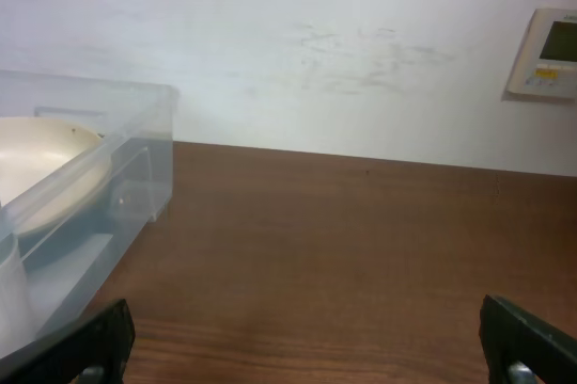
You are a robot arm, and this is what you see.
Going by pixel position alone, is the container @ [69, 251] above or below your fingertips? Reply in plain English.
The container @ [69, 251] appears above the fingertips in the picture.

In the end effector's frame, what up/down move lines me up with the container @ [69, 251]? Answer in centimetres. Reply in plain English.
Shift 7.2 centimeters down.

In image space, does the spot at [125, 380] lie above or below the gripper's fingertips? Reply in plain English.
The spot at [125, 380] appears below the gripper's fingertips in the photo.

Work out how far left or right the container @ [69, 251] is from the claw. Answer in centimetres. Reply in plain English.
That's 16.6 centimeters left.

